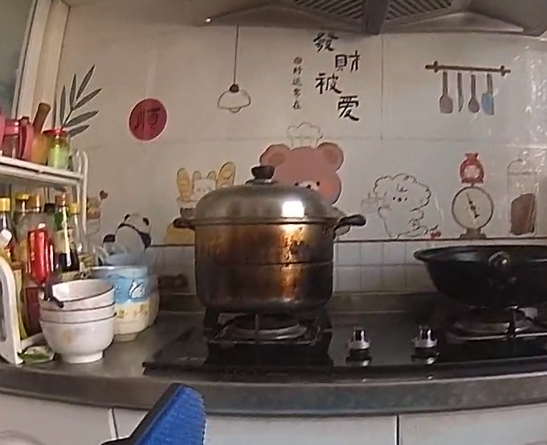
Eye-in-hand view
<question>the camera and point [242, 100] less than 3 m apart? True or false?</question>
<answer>True</answer>
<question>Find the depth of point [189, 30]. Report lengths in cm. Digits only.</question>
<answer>121.2</answer>
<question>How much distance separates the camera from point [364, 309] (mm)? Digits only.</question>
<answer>1104</answer>
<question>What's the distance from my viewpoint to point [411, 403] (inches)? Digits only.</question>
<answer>23.1</answer>
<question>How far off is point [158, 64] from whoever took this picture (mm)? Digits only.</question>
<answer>1222</answer>
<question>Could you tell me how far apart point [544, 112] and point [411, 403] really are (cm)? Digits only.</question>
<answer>87.5</answer>
